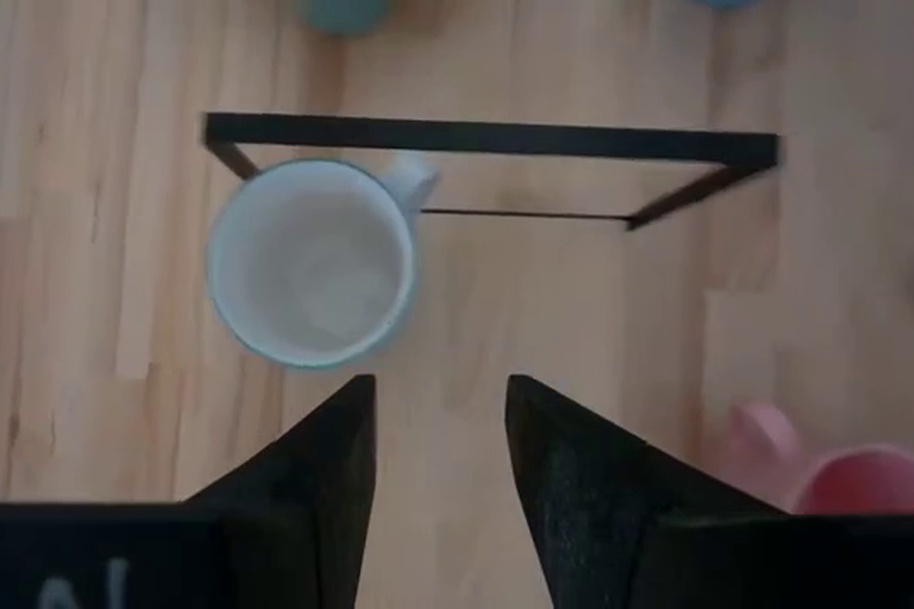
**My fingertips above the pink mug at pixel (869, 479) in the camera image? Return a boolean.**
true

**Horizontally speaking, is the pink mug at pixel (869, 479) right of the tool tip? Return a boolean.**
true

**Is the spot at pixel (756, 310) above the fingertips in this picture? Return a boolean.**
true

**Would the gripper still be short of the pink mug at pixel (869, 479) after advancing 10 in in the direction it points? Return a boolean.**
false

